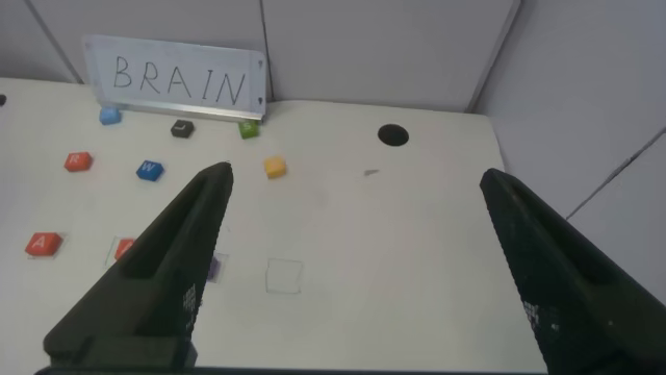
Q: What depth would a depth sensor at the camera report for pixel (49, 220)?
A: 51.1 cm
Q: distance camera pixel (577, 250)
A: 8.7 cm
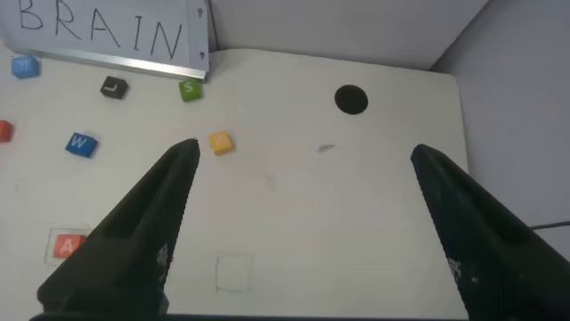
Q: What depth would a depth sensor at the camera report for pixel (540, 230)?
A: 36.4 cm
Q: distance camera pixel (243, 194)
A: 43.5 cm
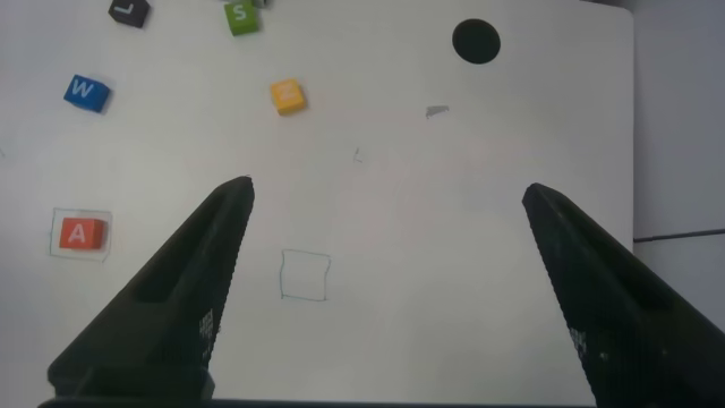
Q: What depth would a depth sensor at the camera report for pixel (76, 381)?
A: 6.0 cm
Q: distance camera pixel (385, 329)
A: 37.8 cm
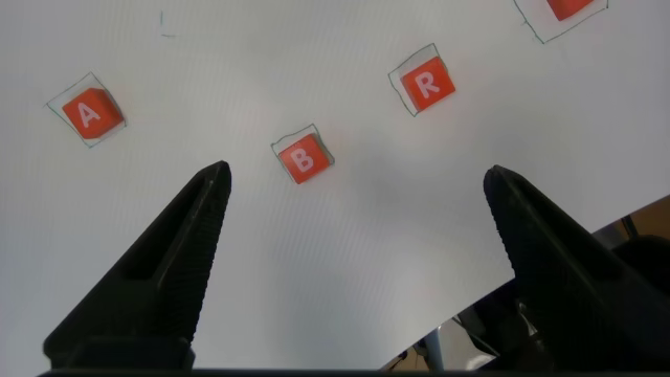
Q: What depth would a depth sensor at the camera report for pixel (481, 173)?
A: 27.5 cm
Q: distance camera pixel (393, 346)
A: 30.5 cm
